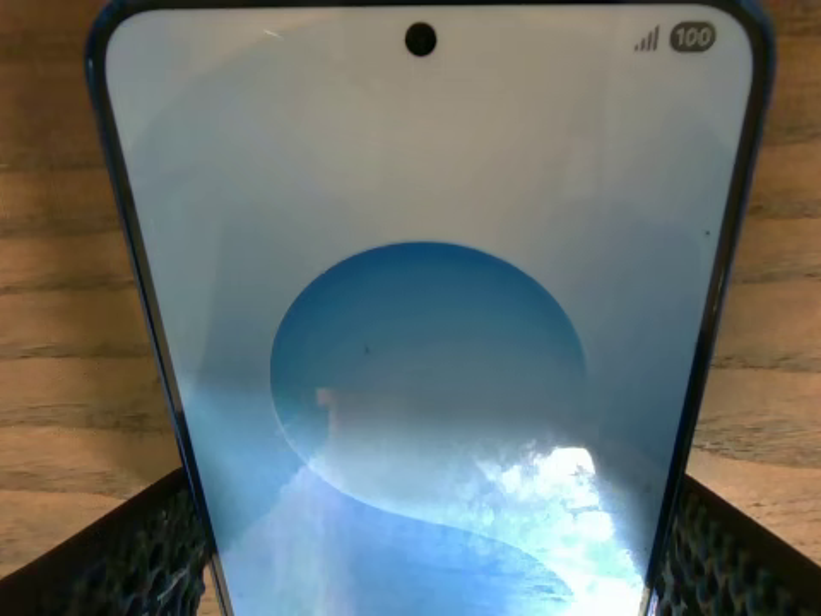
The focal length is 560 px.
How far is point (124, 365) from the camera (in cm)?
8.6
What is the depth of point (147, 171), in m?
0.066
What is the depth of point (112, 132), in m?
0.065
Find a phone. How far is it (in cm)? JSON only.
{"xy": [431, 182], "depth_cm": 6.5}
